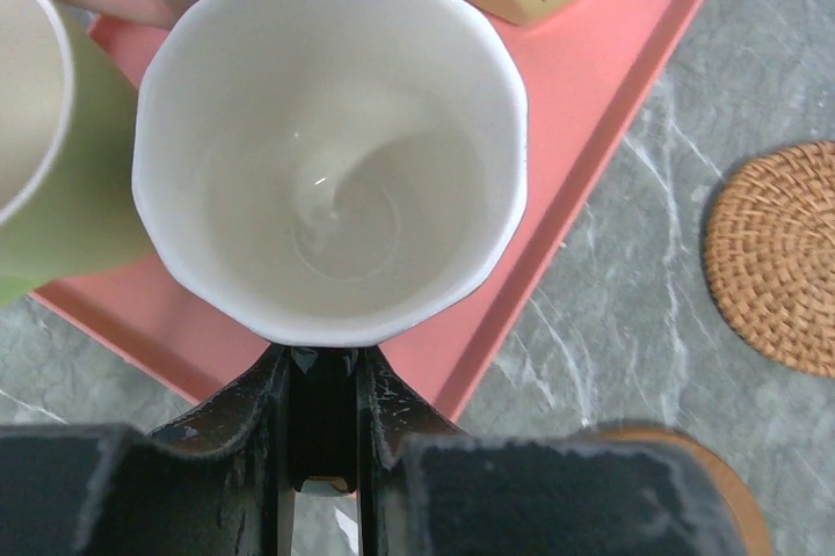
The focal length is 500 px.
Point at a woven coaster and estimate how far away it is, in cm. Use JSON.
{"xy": [774, 242], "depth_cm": 20.1}
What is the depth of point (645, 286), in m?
0.208
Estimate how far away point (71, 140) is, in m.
0.120
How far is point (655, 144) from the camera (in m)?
0.214
